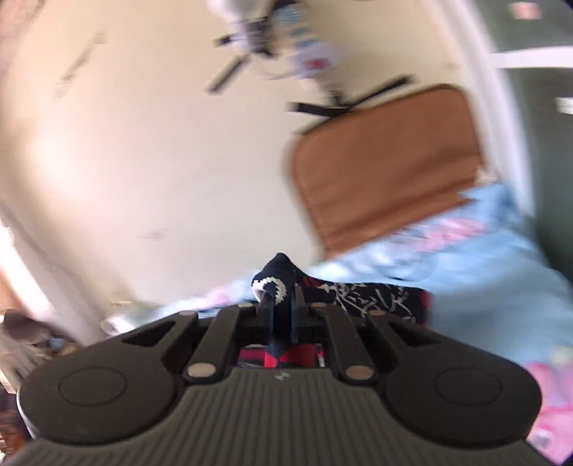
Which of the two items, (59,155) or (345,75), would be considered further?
(59,155)

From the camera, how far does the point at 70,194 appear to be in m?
0.68

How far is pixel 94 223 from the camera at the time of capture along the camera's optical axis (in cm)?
71.2

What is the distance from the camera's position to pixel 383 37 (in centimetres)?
36.7

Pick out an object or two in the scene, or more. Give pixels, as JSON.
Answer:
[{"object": "cuff", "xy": [276, 278]}]

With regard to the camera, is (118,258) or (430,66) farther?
(118,258)

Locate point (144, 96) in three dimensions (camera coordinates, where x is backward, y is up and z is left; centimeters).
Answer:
(-50.2, 30.9, 31.2)

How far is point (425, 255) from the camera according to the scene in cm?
37.4

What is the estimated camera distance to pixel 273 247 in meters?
0.62

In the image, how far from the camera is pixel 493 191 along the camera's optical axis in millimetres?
348

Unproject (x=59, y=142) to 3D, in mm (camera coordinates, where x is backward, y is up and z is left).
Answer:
(-593, 279, 694)

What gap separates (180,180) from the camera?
0.59 meters

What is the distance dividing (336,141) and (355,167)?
0.06m

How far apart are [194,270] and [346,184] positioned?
46.2 centimetres

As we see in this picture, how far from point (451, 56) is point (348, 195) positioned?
340 mm

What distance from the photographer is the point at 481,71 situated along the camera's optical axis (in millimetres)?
255

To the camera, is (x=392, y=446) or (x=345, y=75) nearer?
(x=392, y=446)
